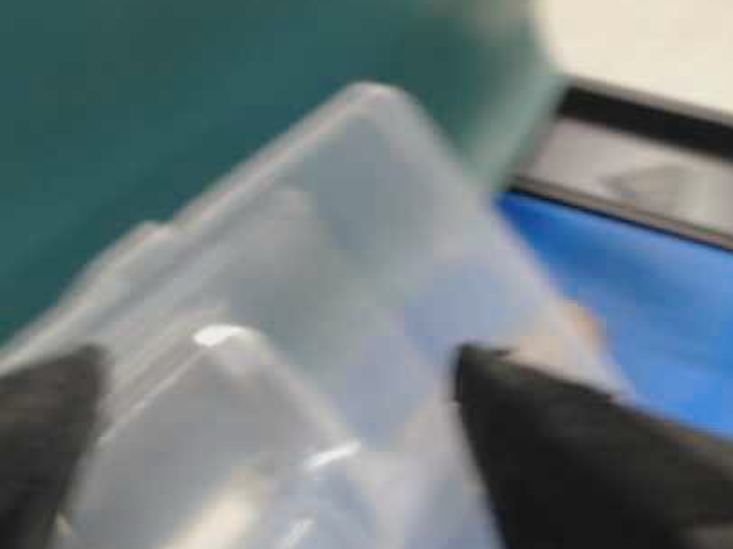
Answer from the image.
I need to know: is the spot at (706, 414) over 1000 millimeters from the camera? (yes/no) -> No
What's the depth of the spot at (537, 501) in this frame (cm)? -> Around 13.6 centimeters.
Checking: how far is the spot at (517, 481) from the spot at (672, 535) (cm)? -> Just about 4.8 centimeters.
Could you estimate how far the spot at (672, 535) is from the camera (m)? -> Maybe 0.094 meters.
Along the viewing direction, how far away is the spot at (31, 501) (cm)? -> It's 13.8 centimeters away.
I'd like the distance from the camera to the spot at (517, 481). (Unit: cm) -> It's 14.1 centimeters away.
